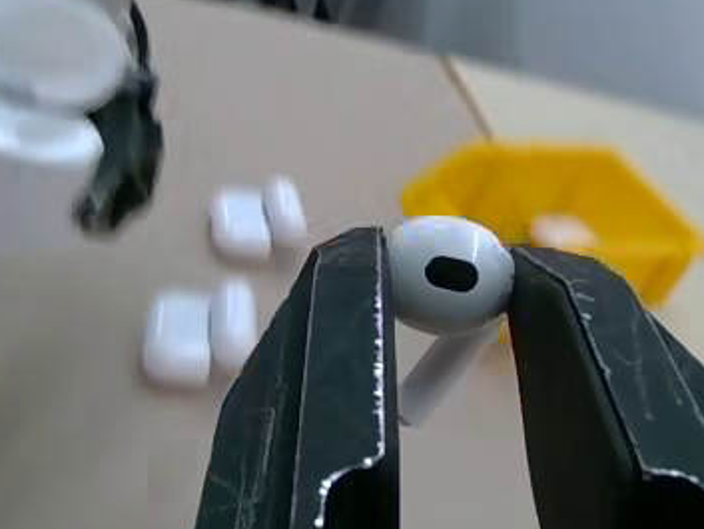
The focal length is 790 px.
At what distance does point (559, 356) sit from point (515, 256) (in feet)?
0.077

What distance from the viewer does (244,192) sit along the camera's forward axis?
494mm

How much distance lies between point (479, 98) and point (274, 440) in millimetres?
724

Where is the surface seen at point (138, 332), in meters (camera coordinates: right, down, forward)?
(-0.101, 0.032, 0.384)

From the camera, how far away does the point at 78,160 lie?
130 millimetres

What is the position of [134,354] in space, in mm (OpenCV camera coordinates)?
(-100, 41, 373)

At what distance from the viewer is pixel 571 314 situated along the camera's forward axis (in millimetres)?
73

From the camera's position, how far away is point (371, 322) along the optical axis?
0.232ft

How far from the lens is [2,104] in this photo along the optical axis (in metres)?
0.129

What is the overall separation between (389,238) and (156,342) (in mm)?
289

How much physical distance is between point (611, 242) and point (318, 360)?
0.512m

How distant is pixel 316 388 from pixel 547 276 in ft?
0.098

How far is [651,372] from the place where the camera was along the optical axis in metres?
0.065

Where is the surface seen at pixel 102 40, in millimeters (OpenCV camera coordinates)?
(-42, -38, 134)

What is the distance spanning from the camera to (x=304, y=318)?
73mm

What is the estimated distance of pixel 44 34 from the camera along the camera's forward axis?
129 millimetres

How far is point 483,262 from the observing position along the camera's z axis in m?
0.094
